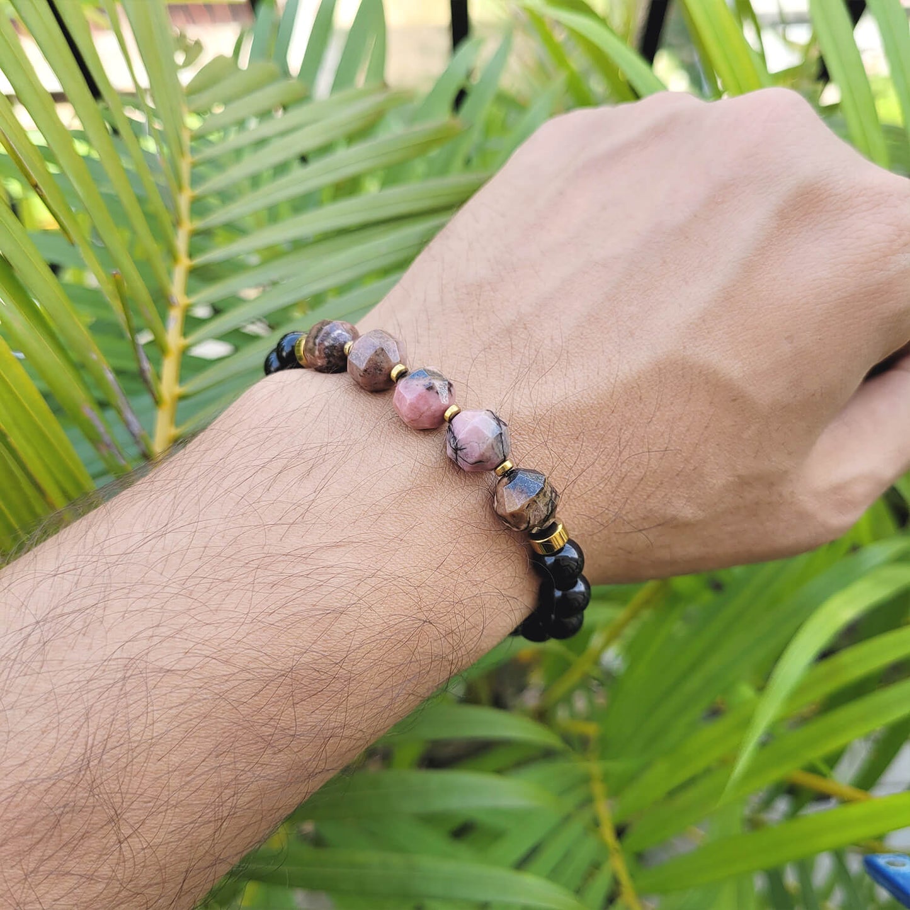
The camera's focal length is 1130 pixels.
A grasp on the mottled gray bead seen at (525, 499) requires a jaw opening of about 1.0 cm.
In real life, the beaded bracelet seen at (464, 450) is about 6.3 cm long.
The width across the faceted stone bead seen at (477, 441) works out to 1.0 cm.
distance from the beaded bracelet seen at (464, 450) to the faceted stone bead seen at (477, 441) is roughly 0.3 cm
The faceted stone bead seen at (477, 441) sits 18.1 cm from the camera.
